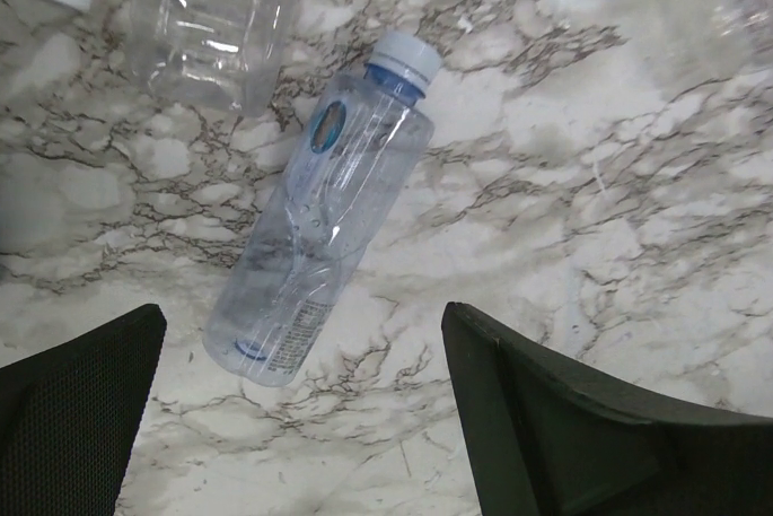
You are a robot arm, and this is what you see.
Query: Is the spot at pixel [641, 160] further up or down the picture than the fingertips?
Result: up
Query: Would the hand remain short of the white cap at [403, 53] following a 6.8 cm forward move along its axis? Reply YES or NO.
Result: YES
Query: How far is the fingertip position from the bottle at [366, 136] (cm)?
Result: around 11 cm
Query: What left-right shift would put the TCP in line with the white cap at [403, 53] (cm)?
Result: right 4 cm
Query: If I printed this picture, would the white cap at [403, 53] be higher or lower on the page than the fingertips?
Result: higher
